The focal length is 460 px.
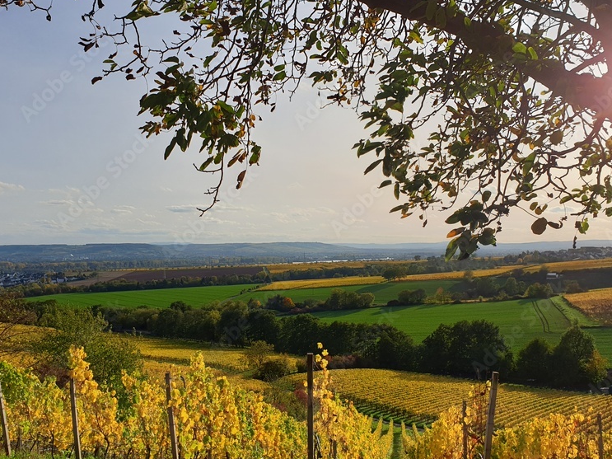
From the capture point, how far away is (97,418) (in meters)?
11.4

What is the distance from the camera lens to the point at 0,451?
8666mm

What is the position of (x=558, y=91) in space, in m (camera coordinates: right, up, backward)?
(1.11, 0.60, -2.10)

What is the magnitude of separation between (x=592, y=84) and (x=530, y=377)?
171 ft

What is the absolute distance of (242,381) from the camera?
136ft

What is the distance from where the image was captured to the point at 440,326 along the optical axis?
53.0 m

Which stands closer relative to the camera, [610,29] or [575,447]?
[610,29]

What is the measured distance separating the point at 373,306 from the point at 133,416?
60.4m

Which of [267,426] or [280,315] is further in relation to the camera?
[280,315]

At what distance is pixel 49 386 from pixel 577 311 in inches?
2286

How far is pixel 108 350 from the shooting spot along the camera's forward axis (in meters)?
31.9

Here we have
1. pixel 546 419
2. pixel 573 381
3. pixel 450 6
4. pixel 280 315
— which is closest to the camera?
pixel 450 6

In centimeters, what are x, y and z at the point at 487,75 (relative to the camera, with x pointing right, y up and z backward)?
(121, 103, -320)

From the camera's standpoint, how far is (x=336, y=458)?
12.6 m

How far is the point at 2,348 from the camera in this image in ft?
97.3

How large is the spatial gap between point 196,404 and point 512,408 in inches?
1366

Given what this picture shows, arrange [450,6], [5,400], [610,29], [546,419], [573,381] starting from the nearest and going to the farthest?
[610,29] → [450,6] → [5,400] → [546,419] → [573,381]

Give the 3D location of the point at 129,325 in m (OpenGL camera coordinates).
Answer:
(-24.52, -13.31, -62.61)

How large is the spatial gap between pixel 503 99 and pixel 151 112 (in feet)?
8.12

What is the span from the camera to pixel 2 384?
12.0 meters

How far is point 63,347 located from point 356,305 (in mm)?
46651

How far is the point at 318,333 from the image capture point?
59.9 metres

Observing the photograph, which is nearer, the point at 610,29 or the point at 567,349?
the point at 610,29
